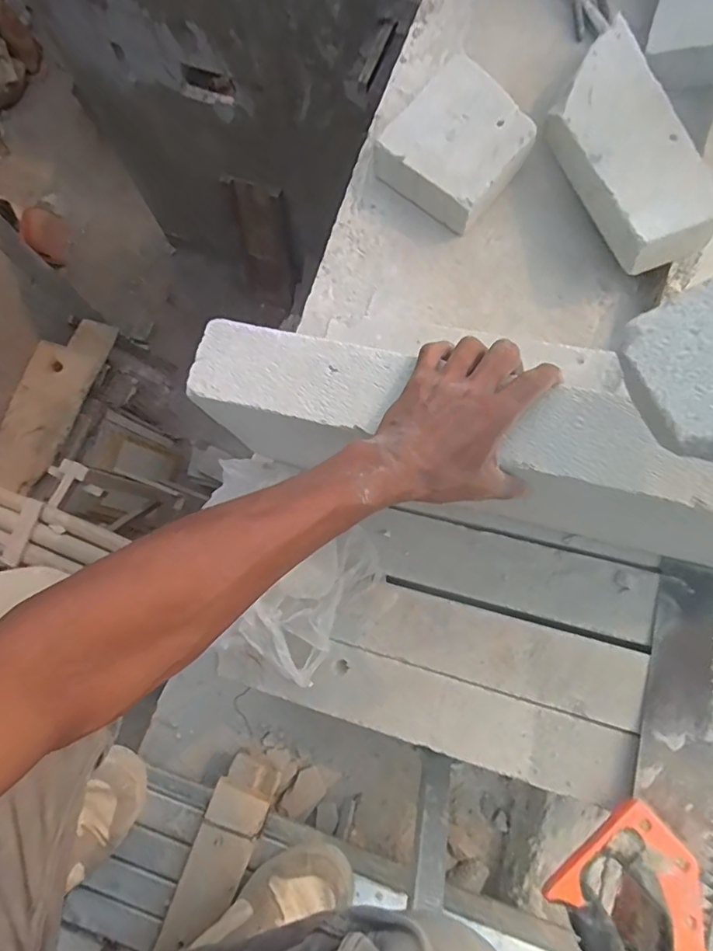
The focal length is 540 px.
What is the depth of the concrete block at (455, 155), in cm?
92.3
